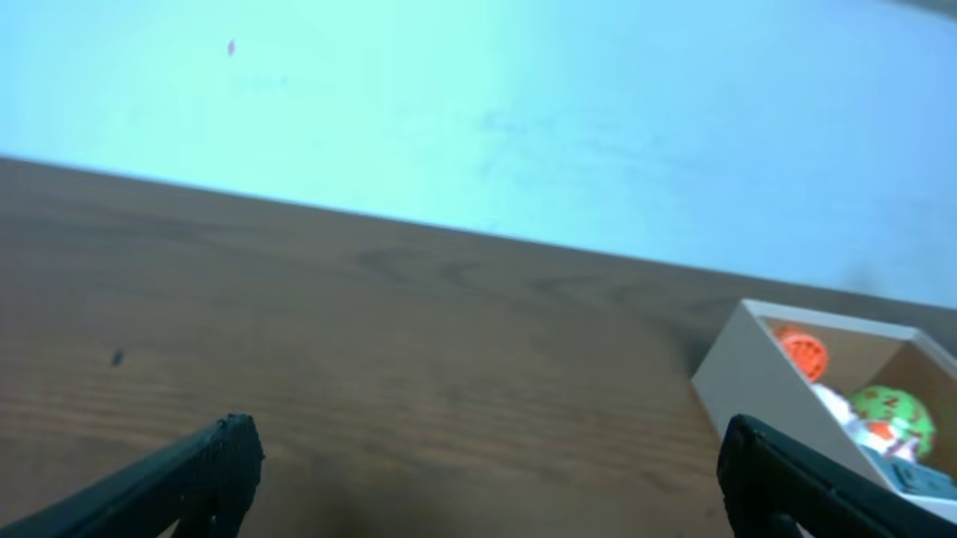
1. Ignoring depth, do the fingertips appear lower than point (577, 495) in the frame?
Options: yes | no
no
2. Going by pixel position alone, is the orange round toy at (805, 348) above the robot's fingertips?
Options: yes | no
yes
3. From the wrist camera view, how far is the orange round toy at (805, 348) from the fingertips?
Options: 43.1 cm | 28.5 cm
43.1 cm
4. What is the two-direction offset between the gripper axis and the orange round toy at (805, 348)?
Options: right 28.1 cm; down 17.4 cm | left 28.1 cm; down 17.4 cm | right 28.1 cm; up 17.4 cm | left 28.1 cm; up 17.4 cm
right 28.1 cm; down 17.4 cm
